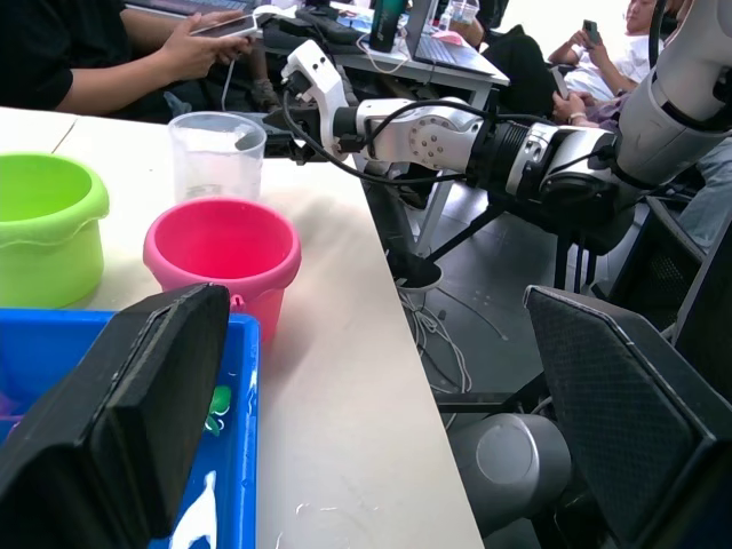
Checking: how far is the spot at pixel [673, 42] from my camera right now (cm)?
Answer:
approximately 27.8 cm
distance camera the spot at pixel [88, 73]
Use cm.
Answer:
approximately 80.0 cm
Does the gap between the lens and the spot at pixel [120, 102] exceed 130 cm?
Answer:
no
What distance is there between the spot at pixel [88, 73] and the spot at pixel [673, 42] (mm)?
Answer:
approximately 891 mm
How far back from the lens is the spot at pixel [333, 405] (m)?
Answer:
approximately 0.333 m
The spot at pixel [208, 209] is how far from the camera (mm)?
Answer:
approximately 348 mm
